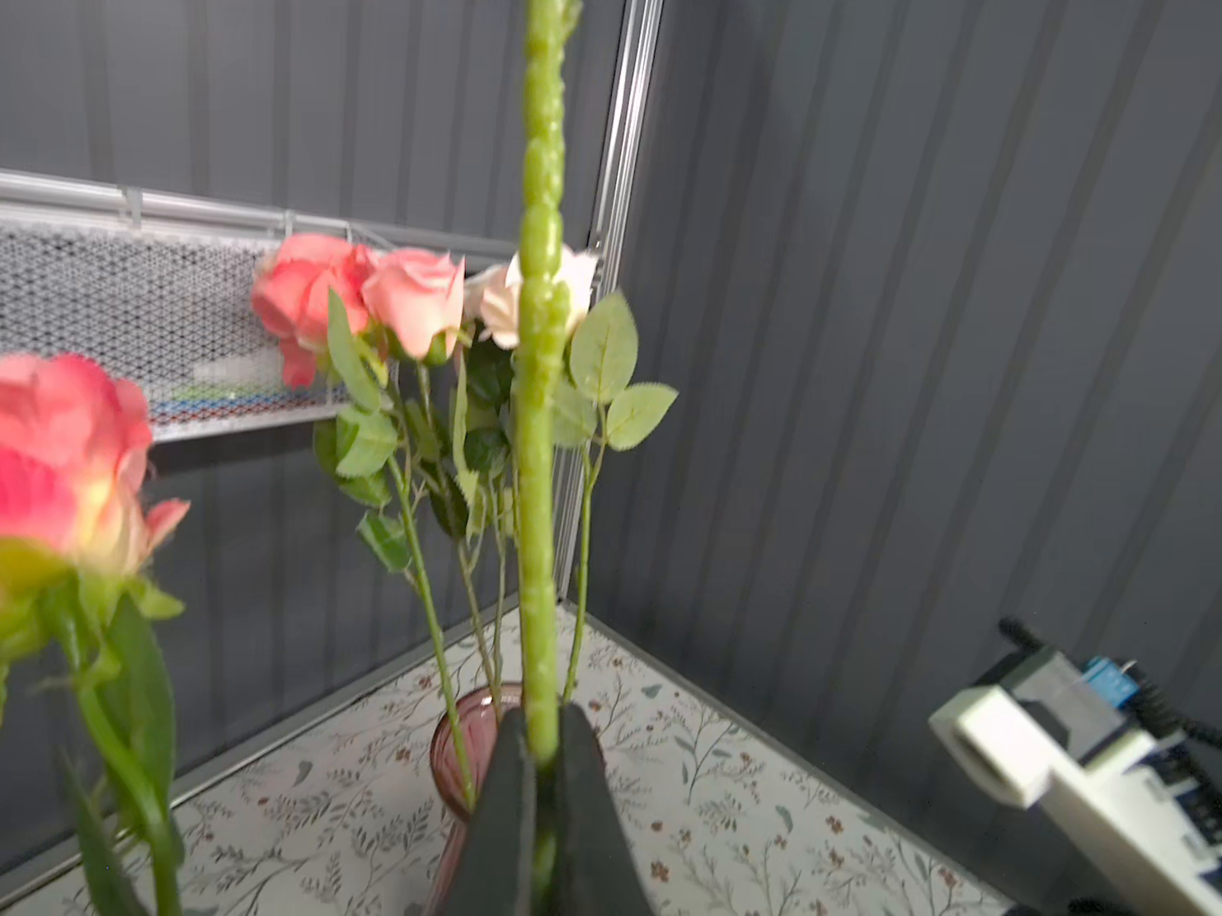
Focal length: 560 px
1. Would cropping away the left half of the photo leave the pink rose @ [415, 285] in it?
no
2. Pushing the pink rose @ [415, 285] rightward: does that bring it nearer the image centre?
yes
